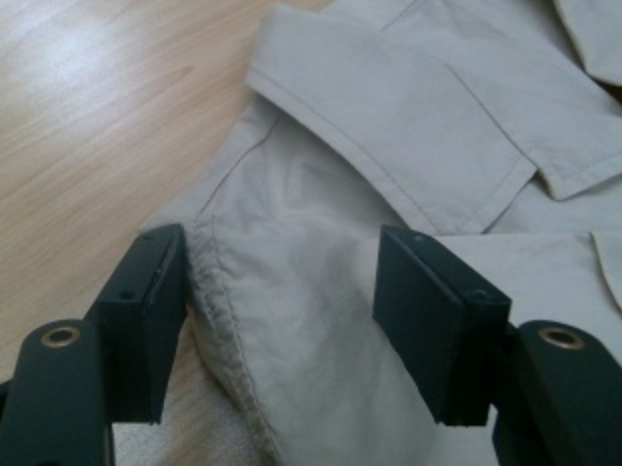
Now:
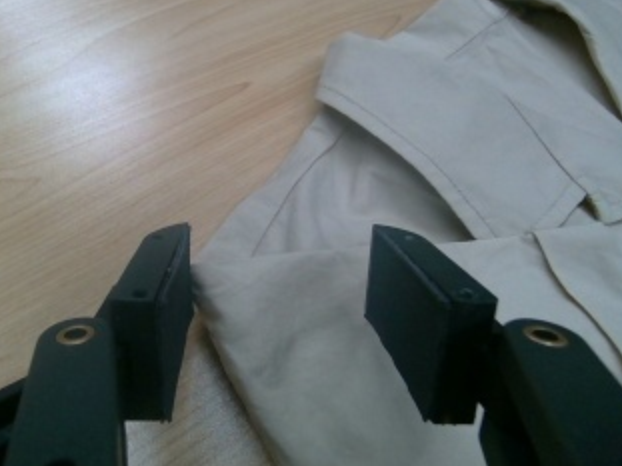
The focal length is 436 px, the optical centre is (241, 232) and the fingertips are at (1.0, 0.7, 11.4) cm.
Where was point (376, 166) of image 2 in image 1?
[308, 157]
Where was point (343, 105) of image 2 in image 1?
[270, 90]
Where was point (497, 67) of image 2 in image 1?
[451, 22]
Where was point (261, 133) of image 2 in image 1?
[202, 124]
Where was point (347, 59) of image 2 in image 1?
[275, 36]
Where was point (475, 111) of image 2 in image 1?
[412, 85]
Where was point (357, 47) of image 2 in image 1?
[285, 21]
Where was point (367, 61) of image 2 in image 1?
[295, 37]
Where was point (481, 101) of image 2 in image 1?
[418, 73]
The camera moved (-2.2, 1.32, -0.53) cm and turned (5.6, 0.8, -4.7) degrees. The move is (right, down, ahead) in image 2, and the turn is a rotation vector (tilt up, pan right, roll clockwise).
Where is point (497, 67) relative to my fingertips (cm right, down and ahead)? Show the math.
Same point in image 1: (451, 22)
Lens distortion: small
With the camera's turn undone = (451, 22) rotated by (-5.6, -0.8, 4.7) degrees = (450, 90)
Disparity in x = 450 − 497 = -47 px
Pixels from centre = 450 − 241 = 209 px
Depth = (focal length × move right − pixels from centre × move ahead) / disparity = (436 × (-2.2) − 209 × (-0.53)) / (-47) = (-959.2 − (-110.77)) / (-47) = -848.43 / (-47) = 18.1 cm
Right of the camera ≈ 10.8 cm
Down from the camera ≈ -6.9 cm
Offset = (right, down, depth) − fingertips = (10.8, -6.9, 18.1) − (1.0, 0.7, 11.4) = (9.8, -7.6, 6.7) cm
If I closed now, would that point be between the fingertips? no
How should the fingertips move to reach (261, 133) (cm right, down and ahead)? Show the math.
Same point in image 1: (202, 124)
Lens distortion: small
With the camera's turn undone = (202, 124) rotated by (-5.6, -0.8, 4.7) degrees = (204, 165)
Disparity in x = 204 − 261 = -57 px
Pixels from centre = 204 − 241 = -37 px
Depth = (focal length × move right − pixels from centre × move ahead) / disparity = (436 × (-2.2) − (-37) × (-0.53)) / (-57) = (-959.2 − 19.61) / (-57) = -978.81 / (-57) = 17.2 cm
Right of the camera = (x − centre x) × depth / focal length = (261 − 241) × 17.2 / 436 = 0.8 cm
Down from the camera = (y − centre y) × depth / focal length = (133 − 232) × 17.2 / 436 = -3.9 cm
Offset = (right, down, depth) − fingertips = (0.8, -3.9, 17.2) − (1.0, 0.7, 11.4) = (-0.2, -4.6, 5.8) cm
If I closed now, would that point be between the fingertips? no
